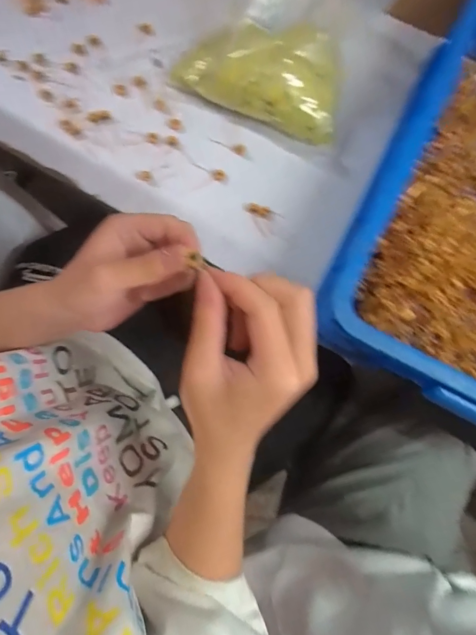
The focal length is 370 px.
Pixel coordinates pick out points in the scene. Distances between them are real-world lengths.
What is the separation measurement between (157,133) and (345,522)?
515 millimetres

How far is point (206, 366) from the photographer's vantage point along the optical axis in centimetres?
22.6

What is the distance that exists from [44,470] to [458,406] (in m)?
0.32

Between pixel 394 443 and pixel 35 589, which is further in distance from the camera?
pixel 394 443

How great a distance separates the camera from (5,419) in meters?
0.27

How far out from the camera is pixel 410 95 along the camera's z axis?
0.44 metres

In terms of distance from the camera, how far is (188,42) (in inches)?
16.49

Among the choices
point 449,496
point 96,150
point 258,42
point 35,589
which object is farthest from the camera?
point 449,496

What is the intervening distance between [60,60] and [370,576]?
0.69 m

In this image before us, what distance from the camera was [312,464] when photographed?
1.910ft

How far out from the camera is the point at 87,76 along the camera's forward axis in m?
0.40

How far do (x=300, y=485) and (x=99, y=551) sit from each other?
36.1 cm

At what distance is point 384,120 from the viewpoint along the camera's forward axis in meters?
0.43

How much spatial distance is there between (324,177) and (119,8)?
329 millimetres

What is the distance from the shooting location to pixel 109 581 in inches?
9.10

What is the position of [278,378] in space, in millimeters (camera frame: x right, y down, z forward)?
(22, 33, 215)

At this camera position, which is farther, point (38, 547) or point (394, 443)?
point (394, 443)

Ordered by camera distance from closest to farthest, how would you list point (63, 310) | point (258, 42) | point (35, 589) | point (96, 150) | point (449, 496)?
point (35, 589)
point (63, 310)
point (258, 42)
point (96, 150)
point (449, 496)

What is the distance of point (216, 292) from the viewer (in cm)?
21.7

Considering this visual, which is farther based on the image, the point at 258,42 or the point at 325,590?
the point at 325,590

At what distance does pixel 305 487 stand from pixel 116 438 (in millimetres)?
324

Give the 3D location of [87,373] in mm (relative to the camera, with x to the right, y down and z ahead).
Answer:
(-168, 59, 405)

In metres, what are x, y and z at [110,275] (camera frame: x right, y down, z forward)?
(-0.089, -0.030, 0.251)
